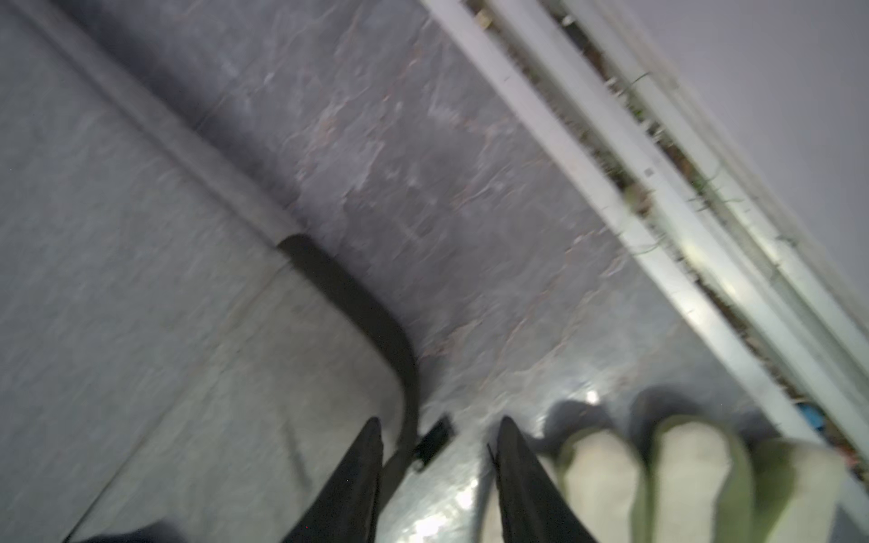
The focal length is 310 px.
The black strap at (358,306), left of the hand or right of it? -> Left
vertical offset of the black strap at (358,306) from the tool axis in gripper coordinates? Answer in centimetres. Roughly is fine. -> 2 centimetres up
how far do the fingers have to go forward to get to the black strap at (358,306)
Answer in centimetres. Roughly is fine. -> 4 centimetres
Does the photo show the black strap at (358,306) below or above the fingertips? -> Above
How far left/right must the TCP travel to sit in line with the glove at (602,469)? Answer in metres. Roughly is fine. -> 0.06 metres to the right
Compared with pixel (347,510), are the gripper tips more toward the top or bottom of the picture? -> Top
